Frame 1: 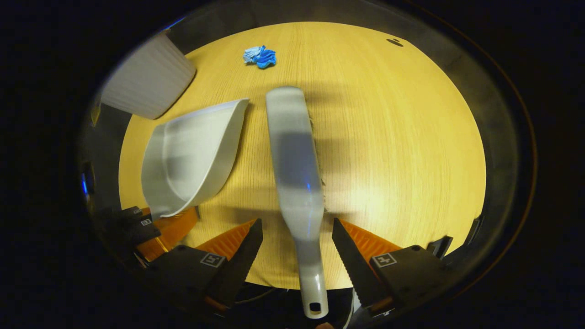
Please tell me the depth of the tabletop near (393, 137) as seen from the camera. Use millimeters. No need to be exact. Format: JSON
{"answer_mm": 156}
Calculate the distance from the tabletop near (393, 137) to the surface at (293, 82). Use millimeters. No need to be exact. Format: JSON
{"answer_mm": 165}
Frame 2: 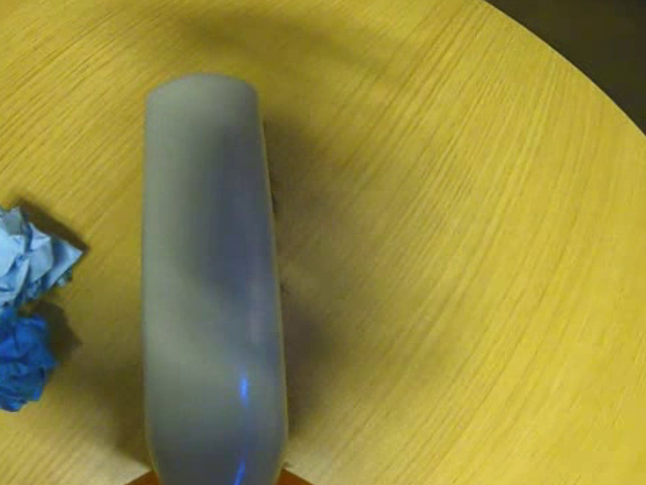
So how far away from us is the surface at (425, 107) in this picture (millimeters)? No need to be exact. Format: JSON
{"answer_mm": 168}
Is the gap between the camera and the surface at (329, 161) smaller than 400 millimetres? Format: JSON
{"answer": true}
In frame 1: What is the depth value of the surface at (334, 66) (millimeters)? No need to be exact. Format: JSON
{"answer_mm": 175}
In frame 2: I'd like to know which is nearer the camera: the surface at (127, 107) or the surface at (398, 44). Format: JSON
{"answer": "surface at (127, 107)"}
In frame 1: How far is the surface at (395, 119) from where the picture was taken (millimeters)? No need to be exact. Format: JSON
{"answer_mm": 158}
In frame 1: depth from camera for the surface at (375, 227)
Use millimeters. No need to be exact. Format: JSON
{"answer_mm": 148}
